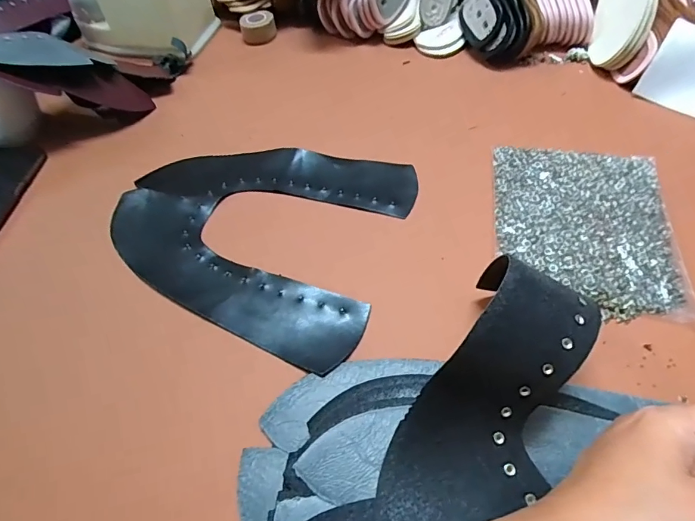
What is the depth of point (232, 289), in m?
0.41
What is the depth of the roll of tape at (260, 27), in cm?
62.8
